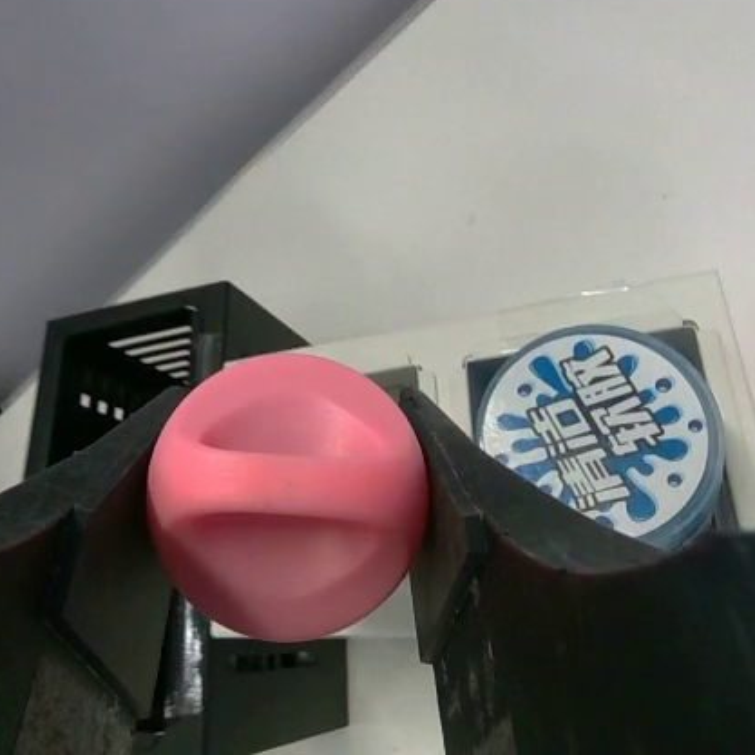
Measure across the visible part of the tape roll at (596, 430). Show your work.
True size ≈ 6.4 cm
Opposite edges: (503, 360), (722, 485)
Size in the image = √((722 - 503)² + (485 - 360)²) = 252 px
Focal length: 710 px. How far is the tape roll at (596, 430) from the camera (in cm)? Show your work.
Distance = focal length × true size / size in the image = 710 × 6.4 / 252 = 18.0 cm
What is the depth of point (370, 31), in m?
0.55
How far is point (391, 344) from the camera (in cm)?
26.8
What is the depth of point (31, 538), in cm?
7.2
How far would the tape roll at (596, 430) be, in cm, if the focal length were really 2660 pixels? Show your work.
Distance = focal length × true size / size in the image = 2660 × 6.4 / 252 = 67.6 cm
